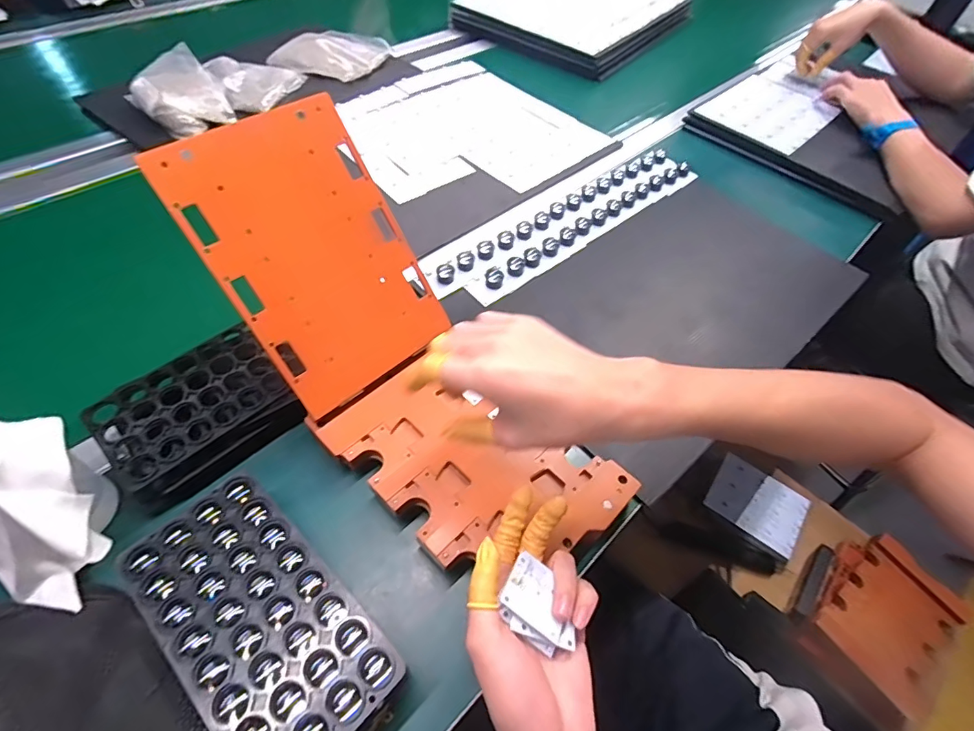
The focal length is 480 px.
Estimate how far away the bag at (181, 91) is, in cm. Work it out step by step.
Edge pixels: (171, 48), (235, 122)
Real size ≈ 15.1 cm
Size in pixels = √((235 − 171)² + (122 − 48)²) = 98 px
Distance = focal length × real size / size in pixels = 480 × 15.1 / 98 = 74.0 cm
